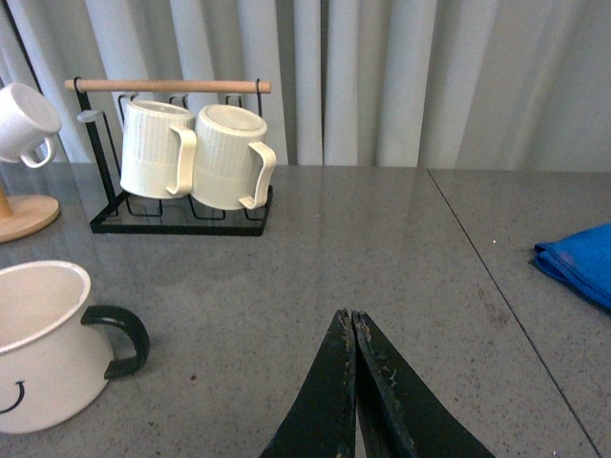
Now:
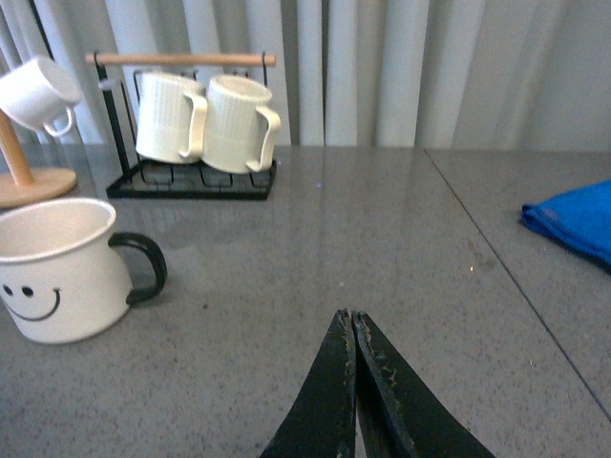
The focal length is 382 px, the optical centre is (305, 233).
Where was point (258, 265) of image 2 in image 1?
[251, 322]
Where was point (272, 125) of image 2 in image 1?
[267, 162]
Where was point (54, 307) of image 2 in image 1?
[18, 400]
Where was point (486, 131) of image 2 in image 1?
[492, 149]
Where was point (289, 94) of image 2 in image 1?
[286, 112]
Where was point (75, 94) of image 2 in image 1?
[54, 124]
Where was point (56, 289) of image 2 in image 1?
[20, 382]
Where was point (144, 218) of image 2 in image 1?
[130, 258]
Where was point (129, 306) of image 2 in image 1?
[108, 381]
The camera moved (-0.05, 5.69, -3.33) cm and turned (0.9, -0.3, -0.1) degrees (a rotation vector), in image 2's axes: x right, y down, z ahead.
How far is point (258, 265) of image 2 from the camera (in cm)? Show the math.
Match in image 1: (251, 322)
Lens distortion: small
With the camera's turn undone = (251, 322) rotated by (-0.9, 0.3, 0.1) degrees = (253, 328)
Parallax in y = 328 − 265 = 63 px
Pixels from centre = 328 − 233 = 95 px
Depth = (focal length × move down − pixels from centre × move ahead) / parallax = (382 × 5.69 − 95 × (-3.33)) / 63 = (2173.58 − (-316.35)) / 63 = 2489.93 / 63 = 39.5 cm
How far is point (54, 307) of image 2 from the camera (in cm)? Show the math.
Match in image 1: (18, 400)
Lens distortion: small
With the camera's turn undone = (18, 400) rotated by (-0.9, 0.3, 0.1) degrees = (19, 406)
Parallax in y = 406 − 307 = 99 px
Pixels from centre = 406 − 233 = 173 px
Depth = (focal length × move down − pixels from centre × move ahead) / parallax = (382 × 5.69 − 173 × (-3.33)) / 99 = (2173.58 − (-576.09)) / 99 = 2749.67 / 99 = 27.8 cm
